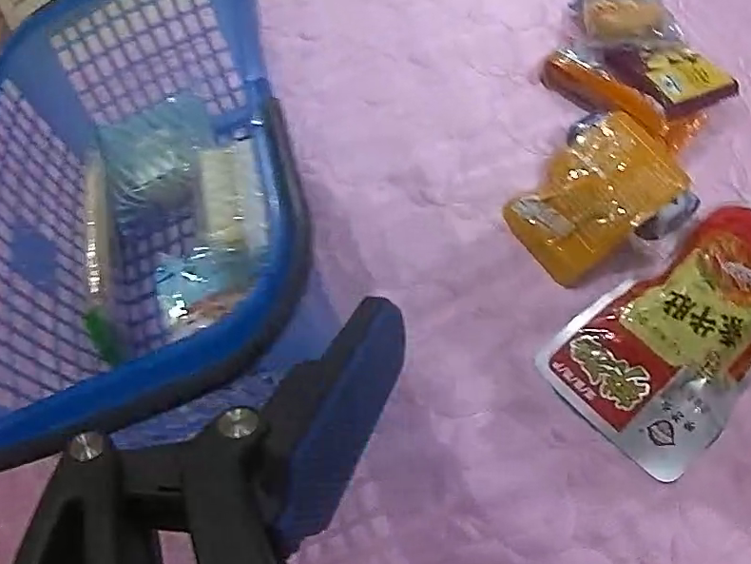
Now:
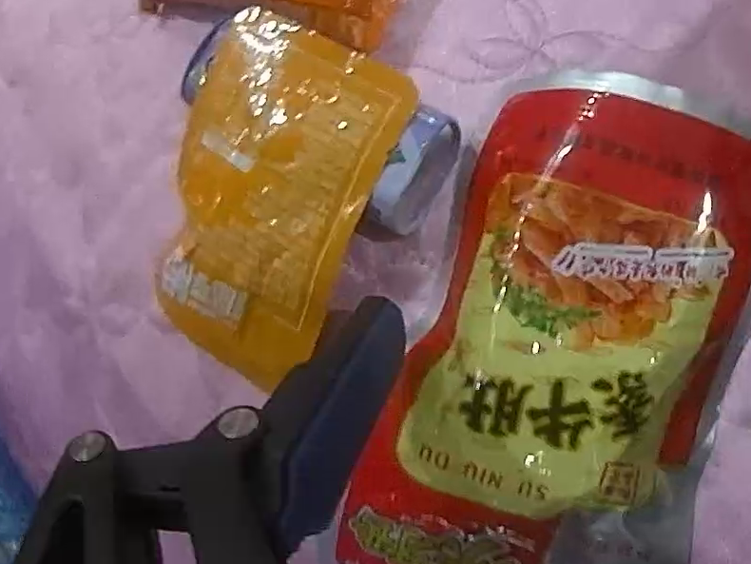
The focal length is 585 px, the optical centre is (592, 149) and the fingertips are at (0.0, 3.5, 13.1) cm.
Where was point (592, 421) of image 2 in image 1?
[714, 329]
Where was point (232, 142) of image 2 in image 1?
[595, 163]
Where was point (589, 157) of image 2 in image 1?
[750, 234]
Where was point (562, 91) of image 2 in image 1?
[747, 208]
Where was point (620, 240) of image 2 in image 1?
out of view
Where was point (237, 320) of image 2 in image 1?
[562, 236]
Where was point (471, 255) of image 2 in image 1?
[687, 254]
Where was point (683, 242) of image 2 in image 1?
out of view
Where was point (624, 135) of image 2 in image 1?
out of view
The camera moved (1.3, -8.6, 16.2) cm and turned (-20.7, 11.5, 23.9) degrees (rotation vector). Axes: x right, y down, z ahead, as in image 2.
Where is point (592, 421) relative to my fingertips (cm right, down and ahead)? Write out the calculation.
In image 1: (714, 329)
Lens distortion: large, but it has little effect on this depth
With the camera's turn undone = (714, 329) rotated by (20.7, -11.5, -23.9) degrees = (611, 79)
Shift in y = 79 - 421 = -342 px
Pixels from centre = 79 - 149 = -70 px
Depth = (focal length · move down - pixels from centre · move ahead) / shift = (585 · (-8.6) - (-70) · 16.2) / (-342) = (-5031 - (-1134)) / (-342) = -3897 / (-342) = 11.4 cm
Right of the camera ≈ 0.0 cm
Down from the camera ≈ 5.7 cm
Offset = (right, down, depth) - fingertips = (0.0, 5.7, 11.4) - (0.0, 3.5, 13.1) = (0.0, 2.2, -1.7) cm
If I closed now, would that point be between the fingertips? maybe
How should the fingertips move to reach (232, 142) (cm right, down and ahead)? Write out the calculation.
In image 1: (595, 163)
Lens distortion: too large to triangulate
Depth by eye ≈ 12.5 cm
Right of the camera ≈ -8.9 cm
Down from the camera ≈ -0.2 cm
Offset = (right, down, depth) - fingertips = (-8.9, -0.2, 12.5) - (0.0, 3.5, 13.1) = (-8.9, -3.7, -0.6) cm
If I closed now, would that point be between the fingertips? no
